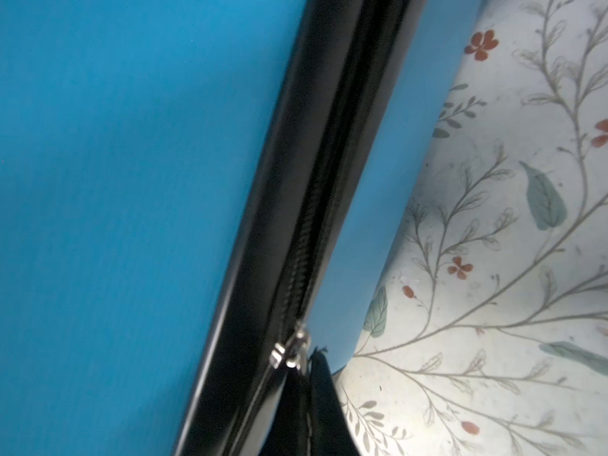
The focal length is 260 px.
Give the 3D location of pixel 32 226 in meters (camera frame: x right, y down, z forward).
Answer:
(-0.043, 0.000, 0.042)

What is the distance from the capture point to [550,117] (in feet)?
0.412

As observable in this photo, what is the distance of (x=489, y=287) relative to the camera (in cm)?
13.6

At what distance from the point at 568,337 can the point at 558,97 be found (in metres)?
0.110

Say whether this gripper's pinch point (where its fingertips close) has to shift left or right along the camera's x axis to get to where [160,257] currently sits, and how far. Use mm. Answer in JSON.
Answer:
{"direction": "left", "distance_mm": 32}

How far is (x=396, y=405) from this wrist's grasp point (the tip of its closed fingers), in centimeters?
10.4

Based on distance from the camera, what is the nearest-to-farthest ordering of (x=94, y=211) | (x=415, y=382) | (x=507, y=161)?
(x=94, y=211) → (x=507, y=161) → (x=415, y=382)

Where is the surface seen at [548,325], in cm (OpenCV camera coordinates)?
(11.9, 4.4, 12.1)

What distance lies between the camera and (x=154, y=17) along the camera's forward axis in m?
0.043

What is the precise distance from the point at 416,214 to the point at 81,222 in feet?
0.531

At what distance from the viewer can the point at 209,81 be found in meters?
0.049

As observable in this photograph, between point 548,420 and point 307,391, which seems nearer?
point 307,391

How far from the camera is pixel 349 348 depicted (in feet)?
0.497

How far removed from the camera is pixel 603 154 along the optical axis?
0.113 metres

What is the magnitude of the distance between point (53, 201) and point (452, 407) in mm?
187

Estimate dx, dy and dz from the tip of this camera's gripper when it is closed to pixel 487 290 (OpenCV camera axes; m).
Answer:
(0.098, -0.017, 0.041)

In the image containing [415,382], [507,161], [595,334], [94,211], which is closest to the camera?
[94,211]

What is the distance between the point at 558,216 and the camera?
12.1 cm

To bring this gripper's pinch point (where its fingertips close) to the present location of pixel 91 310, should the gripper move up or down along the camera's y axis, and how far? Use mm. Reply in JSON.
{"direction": "up", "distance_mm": 34}

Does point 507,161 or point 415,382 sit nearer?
point 507,161

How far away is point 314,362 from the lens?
86 mm

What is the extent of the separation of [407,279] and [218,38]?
15.6cm

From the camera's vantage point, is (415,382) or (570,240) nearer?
(570,240)

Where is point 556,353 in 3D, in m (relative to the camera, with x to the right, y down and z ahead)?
(0.120, 0.056, 0.118)

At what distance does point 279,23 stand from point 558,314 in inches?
6.43

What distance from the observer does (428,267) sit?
0.156 meters
